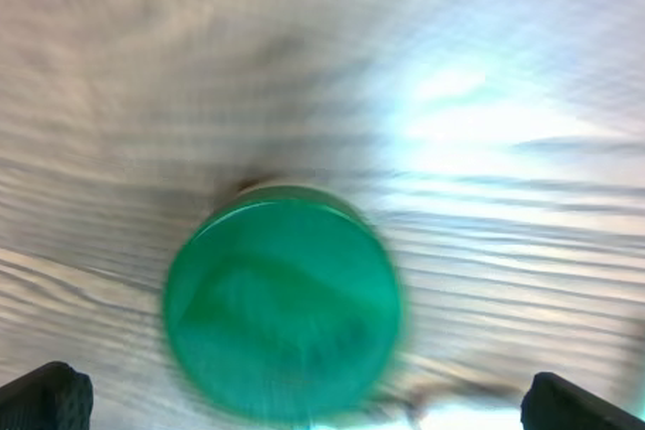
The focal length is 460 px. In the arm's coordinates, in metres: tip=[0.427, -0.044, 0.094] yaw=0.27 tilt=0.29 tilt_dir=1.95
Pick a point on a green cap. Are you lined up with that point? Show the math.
Green cap: at (283, 296)
Going straight down, the gripper lands at: (304, 346)
Error right in the image ≈ -0.005 m
Error up in the image ≈ 0.014 m
Image right, in the arm's axes = (cos(yaw), sin(yaw)) = (cos(0.27), sin(0.27)) = (0.964, 0.267)
Image up, in the arm's axes = (-sin(yaw), cos(yaw)) = (-0.267, 0.964)
Move = error right × image right + error up × image up = -0.005 × (0.964, 0.267) + 0.014 × (-0.267, 0.964) = (-0.009, 0.012) m
Target = tip + move = (0.427, -0.044) + (-0.009, 0.012) = (0.418, -0.032) m
Distance to move = √((-0.009)² + 0.012²) = 0.015 m
Lined up (within 0.02 m)? 0.015 < 0.02, so yes
